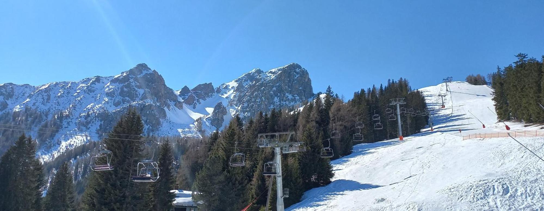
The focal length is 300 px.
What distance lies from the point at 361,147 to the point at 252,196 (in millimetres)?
25854

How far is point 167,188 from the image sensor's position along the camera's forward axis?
29609 millimetres

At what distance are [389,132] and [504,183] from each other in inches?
1740

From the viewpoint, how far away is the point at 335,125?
54.6 metres

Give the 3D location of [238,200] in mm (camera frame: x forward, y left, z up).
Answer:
(28906, 3224, -9223)

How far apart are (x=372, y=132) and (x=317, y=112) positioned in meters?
12.4

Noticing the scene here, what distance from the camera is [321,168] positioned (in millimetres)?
34344

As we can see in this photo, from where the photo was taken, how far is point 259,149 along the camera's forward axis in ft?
124

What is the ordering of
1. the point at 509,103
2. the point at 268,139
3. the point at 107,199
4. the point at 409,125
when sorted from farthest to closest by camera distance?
the point at 409,125, the point at 509,103, the point at 268,139, the point at 107,199

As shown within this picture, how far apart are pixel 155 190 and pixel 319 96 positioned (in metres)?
40.3

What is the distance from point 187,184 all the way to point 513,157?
49.8 meters

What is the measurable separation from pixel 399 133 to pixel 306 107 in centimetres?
2082

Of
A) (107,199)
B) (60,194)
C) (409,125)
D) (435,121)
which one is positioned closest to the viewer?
(107,199)

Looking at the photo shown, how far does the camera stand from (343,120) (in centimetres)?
5741

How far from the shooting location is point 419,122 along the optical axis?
66.6 metres

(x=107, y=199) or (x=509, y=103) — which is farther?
(x=509, y=103)

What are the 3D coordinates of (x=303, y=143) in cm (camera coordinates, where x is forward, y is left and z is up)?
(3400, -364, -435)

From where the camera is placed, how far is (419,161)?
2975 centimetres

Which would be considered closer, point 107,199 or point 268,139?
point 107,199

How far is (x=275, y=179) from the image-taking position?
2981 centimetres

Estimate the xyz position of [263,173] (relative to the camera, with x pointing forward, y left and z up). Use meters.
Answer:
(23.64, 0.63, -5.39)

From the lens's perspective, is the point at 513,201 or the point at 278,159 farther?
the point at 278,159

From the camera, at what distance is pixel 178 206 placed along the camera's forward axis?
3866 centimetres
